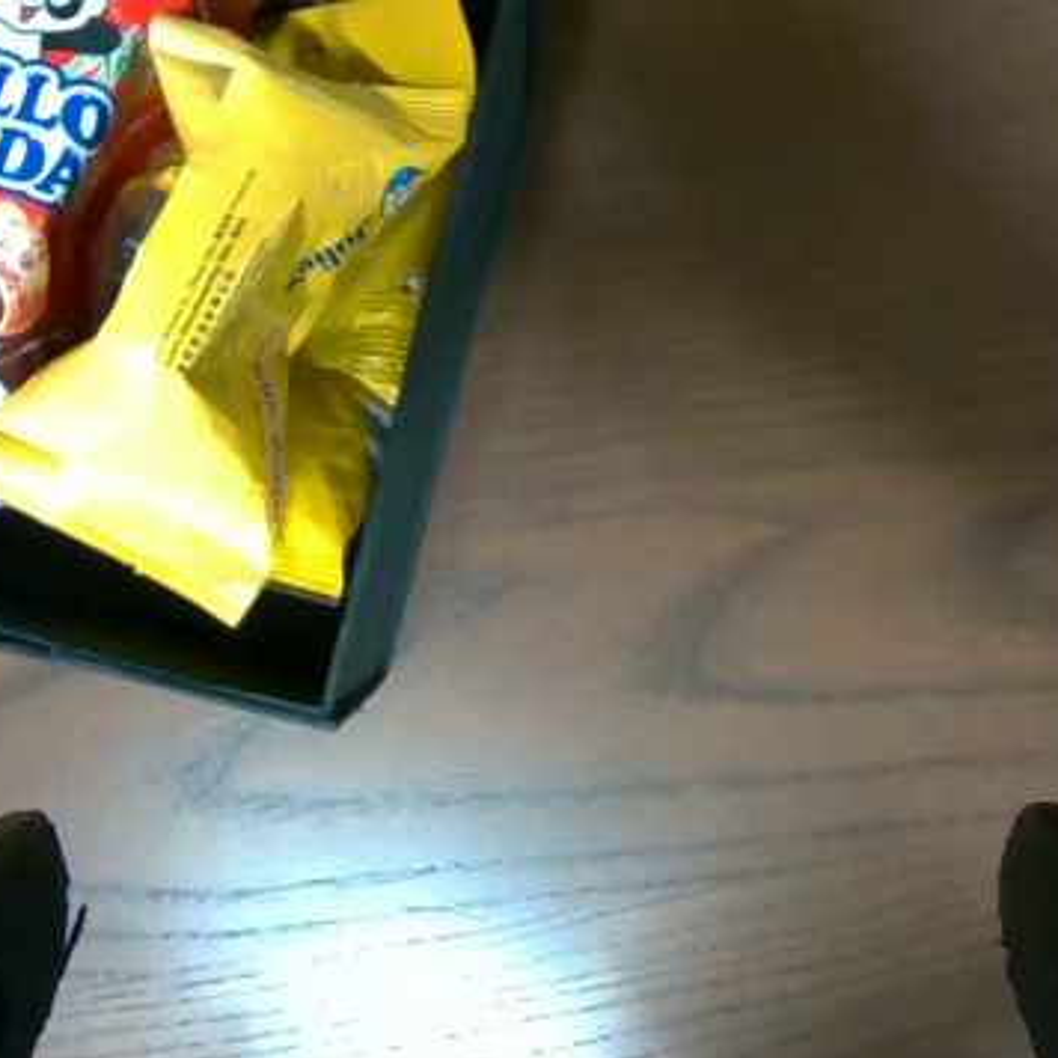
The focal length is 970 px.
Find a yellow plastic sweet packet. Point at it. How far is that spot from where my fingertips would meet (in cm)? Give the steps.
Where the fingertips would meet: at (515, 885), depth ≈ 9.5 cm
Yellow plastic sweet packet: at (132, 447), depth ≈ 18.4 cm
Ahead = object depth − fingertip depth = 18.4 − 9.5 = 8.9 cm
Right of the fingertips ≈ -7.3 cm
Down from the fingertips ≈ -5.1 cm
Distance = √(ahead² + right² + down²) = √(8.9² + (-7.3)² + (-5.1)²) = 12.6 cm
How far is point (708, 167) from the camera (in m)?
0.286
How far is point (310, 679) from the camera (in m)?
0.276
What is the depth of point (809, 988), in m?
0.280
